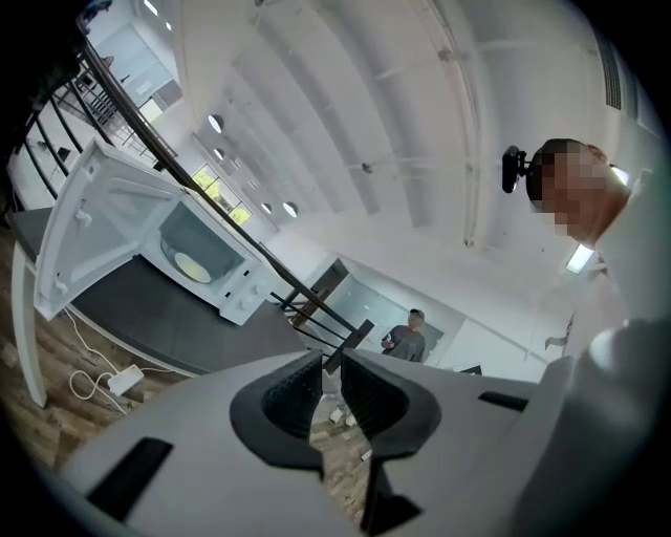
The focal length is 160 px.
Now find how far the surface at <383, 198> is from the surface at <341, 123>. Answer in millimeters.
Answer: That's roughly 1903mm.
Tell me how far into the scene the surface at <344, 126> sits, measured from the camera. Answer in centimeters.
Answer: Looks like 260.5cm.
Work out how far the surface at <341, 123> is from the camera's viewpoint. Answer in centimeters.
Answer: The depth is 257.5cm.
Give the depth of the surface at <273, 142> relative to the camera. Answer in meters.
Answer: Close to 3.973m.
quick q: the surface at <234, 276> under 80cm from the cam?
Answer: yes
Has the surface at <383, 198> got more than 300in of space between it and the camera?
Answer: no
